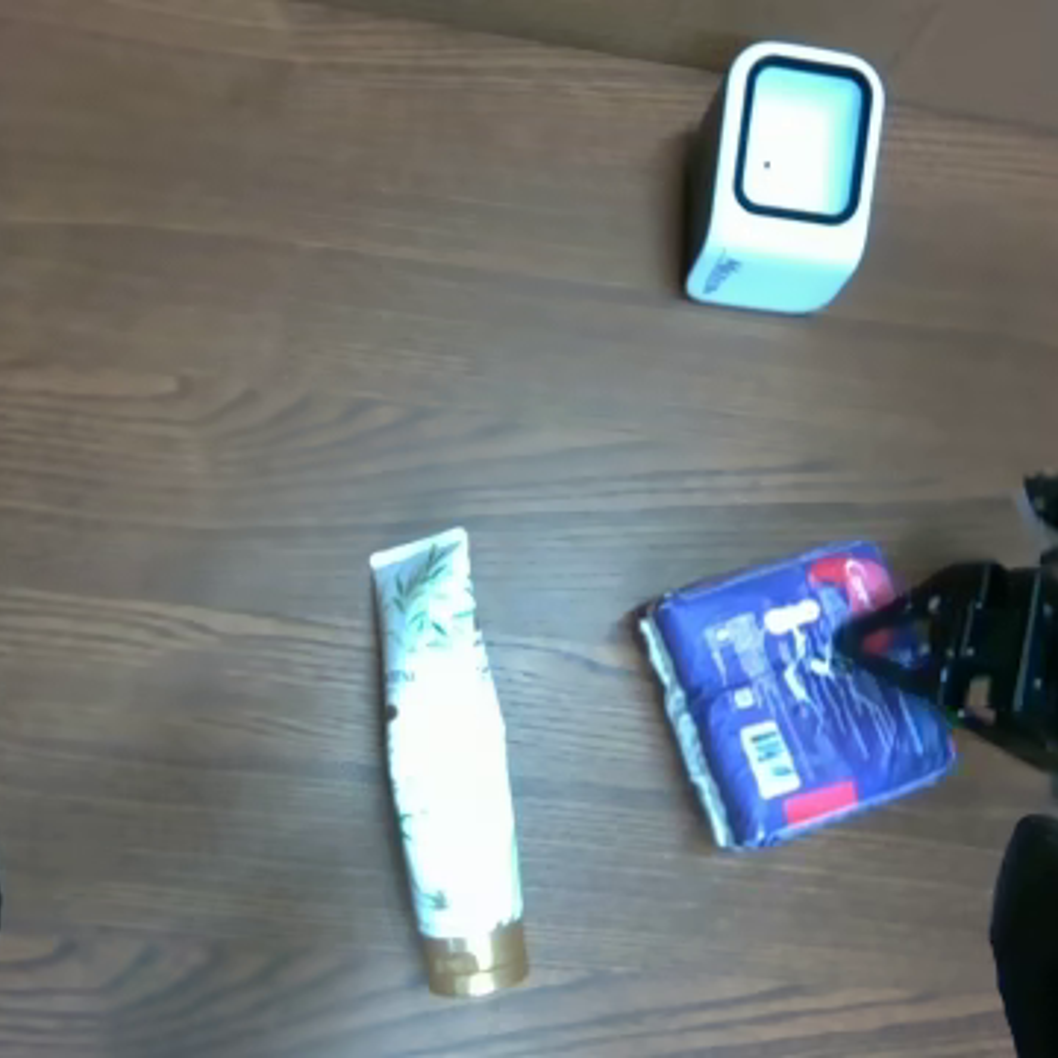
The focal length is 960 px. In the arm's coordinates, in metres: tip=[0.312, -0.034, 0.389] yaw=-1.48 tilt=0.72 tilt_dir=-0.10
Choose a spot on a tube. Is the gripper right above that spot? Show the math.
Tube: at (448, 745)
Where the gripper would land: (346, 793)
Gap right in the picture ≈ 0.044 m
Gap up in the picture ≈ 0.024 m
Picture right, in the arm's axes = (cos(yaw), sin(yaw)) = (cos(-1.48), sin(-1.48)) = (0.091, -0.996)
Picture up, in the arm's axes = (-sin(yaw), cos(yaw)) = (0.996, 0.091)
Move = gap right · picture right + gap up · picture up = 0.044 · (0.091, -0.996) + 0.024 · (0.996, 0.091) = (0.028, -0.042) m
New position = tip + move = (0.312, -0.034) + (0.028, -0.042) = (0.340, -0.076) m
Distance to move = √(0.028² + (-0.042)²) = 0.050 m
Lined up (within 0.02 m)? 0.050 ≥ 0.02, so no
